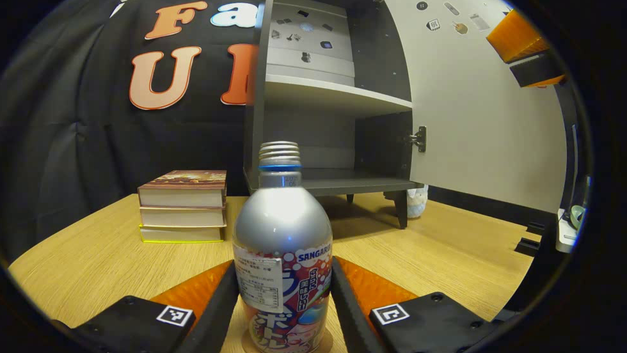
Query: Locate the bottle and estimate the distance from the camera (inches).
Result: (283, 256), 3.8 in
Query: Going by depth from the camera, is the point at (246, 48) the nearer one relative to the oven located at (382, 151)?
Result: No oven visible
Query: How far back is the point at (156, 55) relative to the point at (261, 116), as seen by the camera? Measure in inches. Digits only.
Result: 8.5
Query: Work out how far the point at (223, 62) is from the camera's viewpoint. Measure in inches. Digits only.
Result: 24.2
Query: How far away from the viewer does the cabinet located at (322, 90) sit? Measure in inches. Digits only.
Result: 13.0
